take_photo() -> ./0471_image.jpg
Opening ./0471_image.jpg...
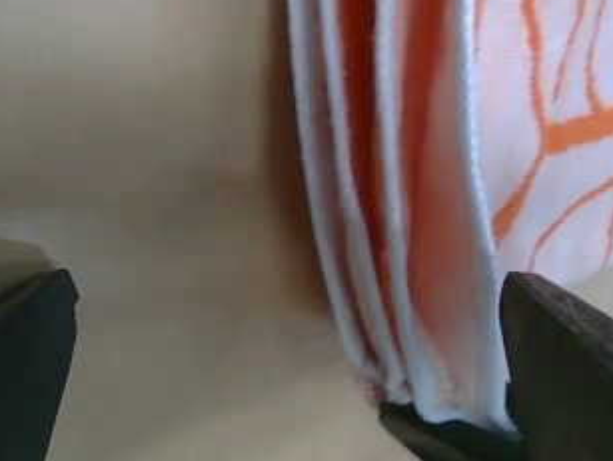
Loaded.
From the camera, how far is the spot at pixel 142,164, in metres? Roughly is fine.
About 0.15 meters.
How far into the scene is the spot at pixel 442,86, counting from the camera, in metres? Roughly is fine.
About 0.16 meters.
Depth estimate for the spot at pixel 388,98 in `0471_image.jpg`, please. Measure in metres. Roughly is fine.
About 0.16 meters.
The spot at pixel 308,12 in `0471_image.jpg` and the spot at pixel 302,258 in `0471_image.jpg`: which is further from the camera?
The spot at pixel 302,258 in `0471_image.jpg`.
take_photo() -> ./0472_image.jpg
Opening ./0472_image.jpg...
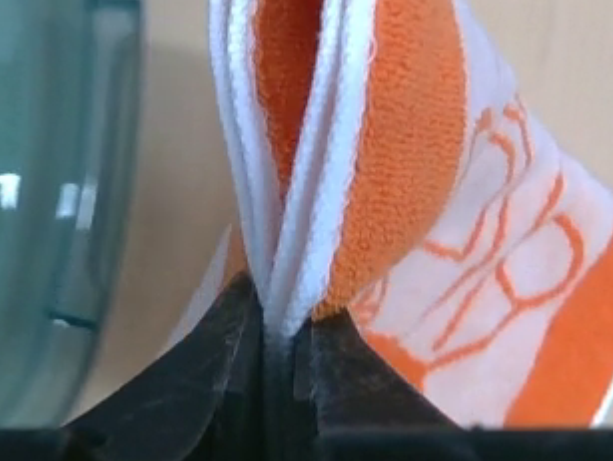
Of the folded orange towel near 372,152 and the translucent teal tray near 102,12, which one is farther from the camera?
The translucent teal tray.
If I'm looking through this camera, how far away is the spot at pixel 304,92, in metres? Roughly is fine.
About 0.12 meters.
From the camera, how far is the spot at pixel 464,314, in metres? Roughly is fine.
About 0.23 meters.
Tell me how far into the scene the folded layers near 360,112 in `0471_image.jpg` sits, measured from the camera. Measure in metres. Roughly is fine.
About 0.17 meters.
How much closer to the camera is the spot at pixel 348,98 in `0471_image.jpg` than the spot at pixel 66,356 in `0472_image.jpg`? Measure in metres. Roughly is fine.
0.13 meters.
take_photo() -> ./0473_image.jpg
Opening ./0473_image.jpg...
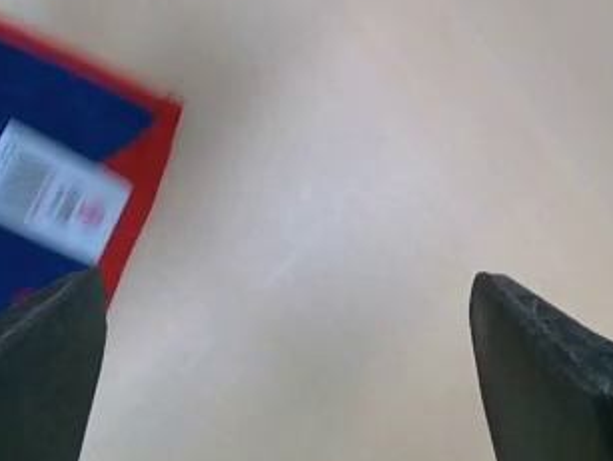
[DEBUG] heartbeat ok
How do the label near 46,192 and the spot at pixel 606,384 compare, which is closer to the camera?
The spot at pixel 606,384.
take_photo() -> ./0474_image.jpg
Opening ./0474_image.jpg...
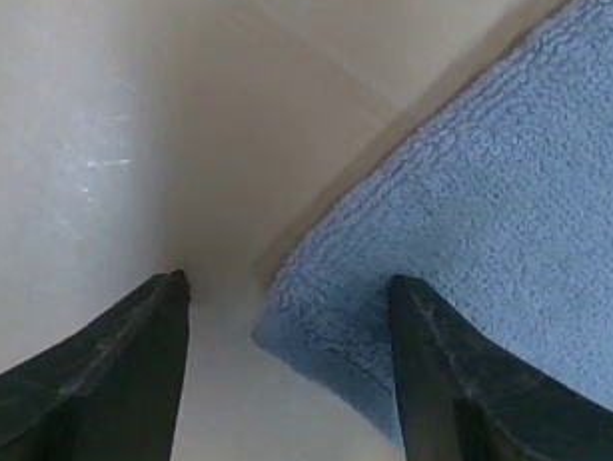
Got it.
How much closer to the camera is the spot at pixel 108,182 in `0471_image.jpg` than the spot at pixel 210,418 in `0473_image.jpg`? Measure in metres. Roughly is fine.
0.16 meters.
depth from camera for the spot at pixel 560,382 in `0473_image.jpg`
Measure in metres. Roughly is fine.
About 0.10 meters.
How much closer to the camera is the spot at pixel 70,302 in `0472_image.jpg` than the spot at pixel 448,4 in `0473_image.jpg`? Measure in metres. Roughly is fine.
0.07 meters.
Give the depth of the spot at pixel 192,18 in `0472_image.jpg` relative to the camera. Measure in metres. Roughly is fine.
About 0.33 meters.
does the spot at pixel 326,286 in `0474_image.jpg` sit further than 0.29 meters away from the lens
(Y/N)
N.
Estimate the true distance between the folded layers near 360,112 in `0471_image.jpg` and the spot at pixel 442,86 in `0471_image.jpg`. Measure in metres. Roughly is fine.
About 0.02 meters.
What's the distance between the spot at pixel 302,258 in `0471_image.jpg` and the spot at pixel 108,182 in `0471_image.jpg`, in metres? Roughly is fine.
About 0.07 meters.
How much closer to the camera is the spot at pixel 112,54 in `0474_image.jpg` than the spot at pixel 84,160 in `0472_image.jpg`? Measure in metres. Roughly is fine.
0.13 meters.
